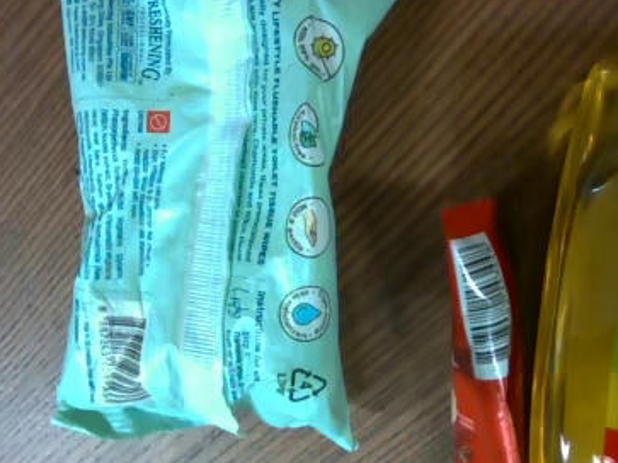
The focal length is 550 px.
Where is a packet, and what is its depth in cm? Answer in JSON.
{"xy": [489, 414], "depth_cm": 13.6}
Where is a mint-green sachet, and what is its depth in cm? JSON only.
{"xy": [213, 70], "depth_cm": 12.0}
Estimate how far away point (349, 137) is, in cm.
14.7
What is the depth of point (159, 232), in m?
0.130
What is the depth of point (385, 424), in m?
0.160
